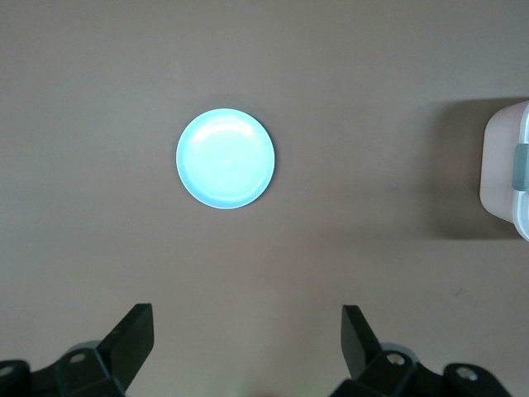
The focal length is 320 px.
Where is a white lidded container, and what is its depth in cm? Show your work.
Position in the image: (506, 169)
Opposite edges: (504, 108), (504, 220)
Apparent size = 220 - 108 = 112 px
True size: about 18.3 cm
Depth = focal length * true size / apparent size = 320 * 18.3 / 112 = 52.3 cm
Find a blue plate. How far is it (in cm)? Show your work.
Position in the image: (225, 158)
Opposite edges: (226, 108), (226, 208)
Apparent size = 208 - 108 = 100 px
True size: about 18.6 cm
Depth = focal length * true size / apparent size = 320 * 18.6 / 100 = 59.5 cm
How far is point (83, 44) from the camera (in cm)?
59.4
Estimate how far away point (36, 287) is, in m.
0.684
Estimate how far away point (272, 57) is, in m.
0.578
